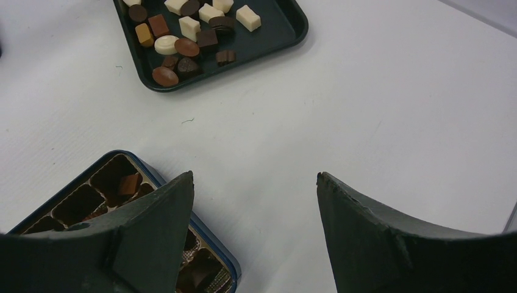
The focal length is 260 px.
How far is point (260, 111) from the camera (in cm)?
34.3
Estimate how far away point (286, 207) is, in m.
0.300
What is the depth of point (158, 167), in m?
0.317
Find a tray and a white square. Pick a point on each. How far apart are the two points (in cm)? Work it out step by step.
Tray: at (280, 33), depth ≈ 38.5 cm
White square: at (189, 24), depth ≈ 36.1 cm
Gap in the image plane ≈ 12.8 cm
Depth gap = 38.5 - 36.1 = 2.4 cm
Straight-line distance = sqrt(gap in the image plane^2 + depth gap^2) = sqrt(12.8^2 + 2.4^2) = 13.0 cm
